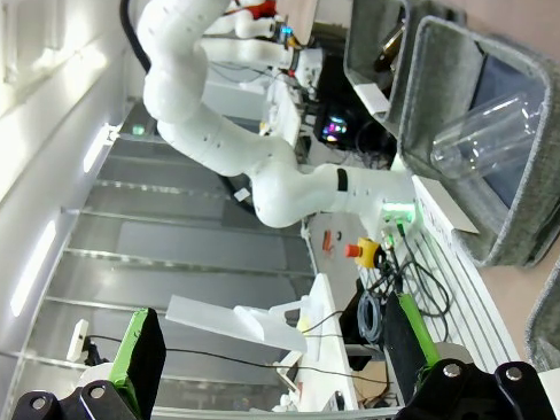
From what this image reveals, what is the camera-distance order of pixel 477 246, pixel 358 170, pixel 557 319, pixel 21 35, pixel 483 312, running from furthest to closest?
pixel 21 35 > pixel 358 170 > pixel 483 312 > pixel 477 246 > pixel 557 319

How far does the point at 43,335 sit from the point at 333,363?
3.066m

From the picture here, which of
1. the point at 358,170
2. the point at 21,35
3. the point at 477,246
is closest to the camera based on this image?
the point at 477,246

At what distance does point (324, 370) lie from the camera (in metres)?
1.092

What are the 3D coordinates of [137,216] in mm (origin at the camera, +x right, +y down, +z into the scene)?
(-1562, 68, 4379)

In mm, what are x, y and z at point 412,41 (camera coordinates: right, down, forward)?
(195, -245, 554)

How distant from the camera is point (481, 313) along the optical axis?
1.985 feet

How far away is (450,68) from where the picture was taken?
0.527 metres

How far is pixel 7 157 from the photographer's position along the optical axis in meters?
2.441

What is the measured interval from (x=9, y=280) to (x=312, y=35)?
8.795 feet

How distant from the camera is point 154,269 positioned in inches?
155.59

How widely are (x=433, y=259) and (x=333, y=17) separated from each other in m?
1.371

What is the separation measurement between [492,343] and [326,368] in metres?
0.608

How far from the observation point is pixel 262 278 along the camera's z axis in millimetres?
4264

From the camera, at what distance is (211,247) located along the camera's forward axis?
4.365m

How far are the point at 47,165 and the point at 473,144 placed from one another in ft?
11.909

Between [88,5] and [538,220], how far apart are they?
4477mm

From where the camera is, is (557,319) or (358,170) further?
(358,170)

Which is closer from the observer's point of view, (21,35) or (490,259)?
(490,259)

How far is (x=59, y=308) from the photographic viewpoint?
10.868 ft

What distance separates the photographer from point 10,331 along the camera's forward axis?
8.543 feet

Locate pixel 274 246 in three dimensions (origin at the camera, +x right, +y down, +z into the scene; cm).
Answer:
(-5.6, 40.2, 462.0)
